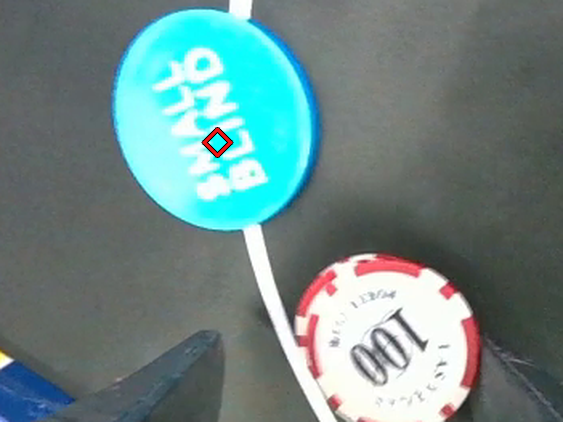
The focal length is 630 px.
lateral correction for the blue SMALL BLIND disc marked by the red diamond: left: 30 millimeters
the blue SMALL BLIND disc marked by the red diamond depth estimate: 145 millimeters
